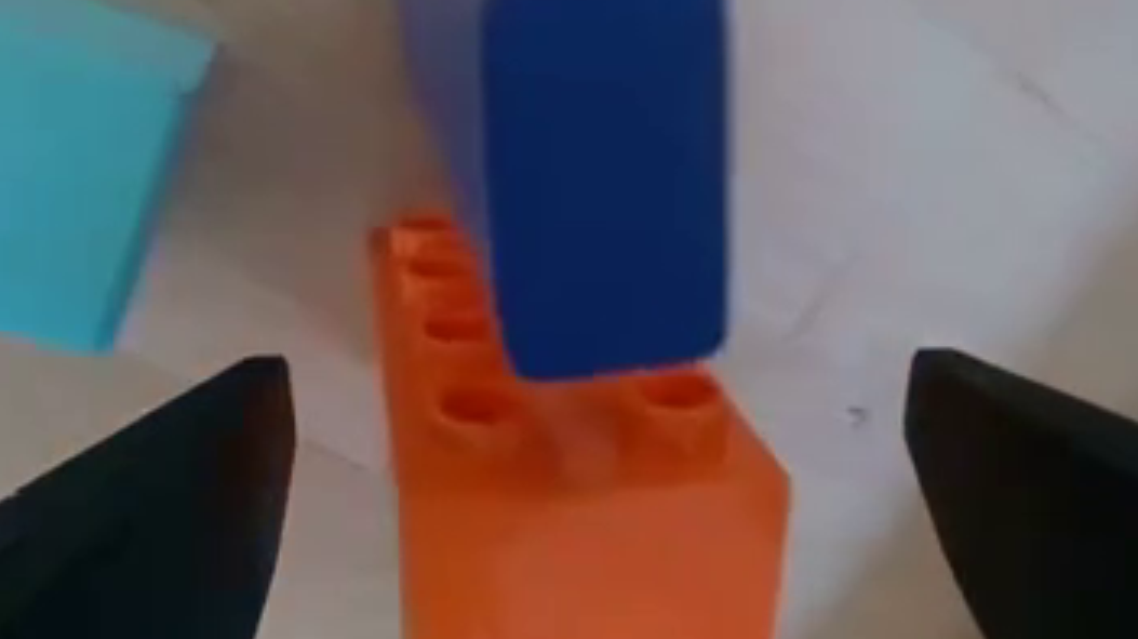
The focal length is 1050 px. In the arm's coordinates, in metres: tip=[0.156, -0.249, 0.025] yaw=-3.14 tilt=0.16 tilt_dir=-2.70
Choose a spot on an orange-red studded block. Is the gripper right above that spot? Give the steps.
Orange-red studded block: pixel (569, 471)
Spot straight below the gripper: (600, 410)
Offset right in the image ≈ -0.008 m
Offset up in the image ≈ 0.008 m, after correcting for the viewing angle (in raw pixels, the point is below the landing spot)
Image right, in the arm's axes = (cos(yaw), sin(yaw)) = (cos(-3.14), sin(-3.14)) = (-1.000, -0.002)
Image up, in the arm's axes = (-sin(yaw), cos(yaw)) = (0.002, -1.000)
Move = offset right · image right + offset up · image up = -0.008 · (-1.000, -0.002) + 0.008 · (0.002, -1.000) = (0.008, -0.008) m
New position = tip + move = (0.156, -0.249) + (0.008, -0.008) = (0.164, -0.257) m
Length of the move = √(0.008² + (-0.008)²) = 0.011 m
Lined up (within 0.02 m)? 0.011 < 0.02, so yes
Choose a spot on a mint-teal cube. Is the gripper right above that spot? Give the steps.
Mint-teal cube: pixel (1, 150)
Spot straight below the gripper: (600, 410)
Offset right in the image ≈ -0.055 m
Offset up in the image ≈ 0.029 m
Image right, in the arm's axes = (cos(yaw), sin(yaw)) = (cos(-3.14), sin(-3.14)) = (-1.000, -0.002)
Image up, in the arm's axes = (-sin(yaw), cos(yaw)) = (0.002, -1.000)
Move = offset right · image right + offset up · image up = -0.055 · (-1.000, -0.002) + 0.029 · (0.002, -1.000) = (0.055, -0.029) m
New position = tip + move = (0.156, -0.249) + (0.055, -0.029) = (0.211, -0.278) m
Length of the move = √(0.055² + (-0.029)²) = 0.062 m
Lined up (within 0.02 m)? 0.062 ≥ 0.02, so no
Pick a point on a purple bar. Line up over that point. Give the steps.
Purple bar: pixel (569, 141)
Spot straight below the gripper: (600, 410)
Offset right in the image ≈ -0.012 m
Offset up in the image ≈ 0.037 m
Image right, in the arm's axes = (cos(yaw), sin(yaw)) = (cos(-3.14), sin(-3.14)) = (-1.000, -0.002)
Image up, in the arm's axes = (-sin(yaw), cos(yaw)) = (0.002, -1.000)
Move = offset right · image right + offset up · image up = -0.012 · (-1.000, -0.002) + 0.037 · (0.002, -1.000) = (0.012, -0.037) m
New position = tip + move = (0.156, -0.249) + (0.012, -0.037) = (0.168, -0.286) m
Length of the move = √(0.012² + (-0.037)²) = 0.039 m
Already lined up (within 0.02 m)? 0.039 ≥ 0.02, so no
